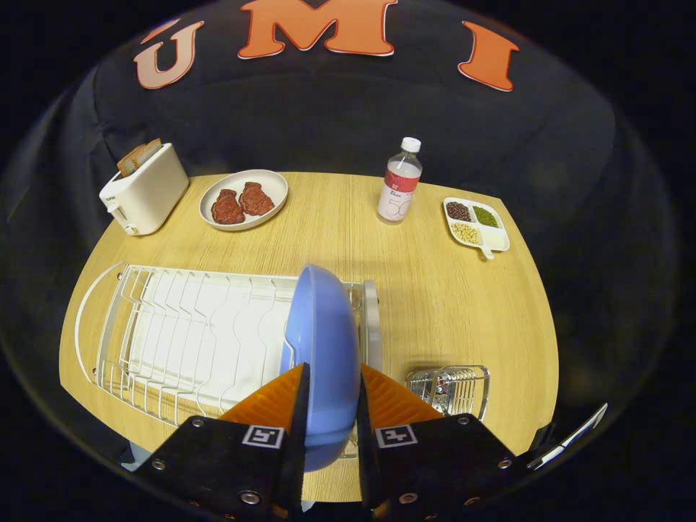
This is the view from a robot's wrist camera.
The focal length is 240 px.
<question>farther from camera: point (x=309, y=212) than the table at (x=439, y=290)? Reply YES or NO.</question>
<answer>YES</answer>
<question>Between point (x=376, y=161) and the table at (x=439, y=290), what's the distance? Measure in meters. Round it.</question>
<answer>The distance is about 0.38 meters.</answer>
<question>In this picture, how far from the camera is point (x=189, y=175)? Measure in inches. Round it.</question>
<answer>Roughly 23 inches.</answer>
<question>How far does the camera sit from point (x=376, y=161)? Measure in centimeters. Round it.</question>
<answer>53 centimeters, roughly.</answer>
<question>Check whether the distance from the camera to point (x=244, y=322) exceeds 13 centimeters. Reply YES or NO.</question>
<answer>YES</answer>
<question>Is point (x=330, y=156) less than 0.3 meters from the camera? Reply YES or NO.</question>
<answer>NO</answer>
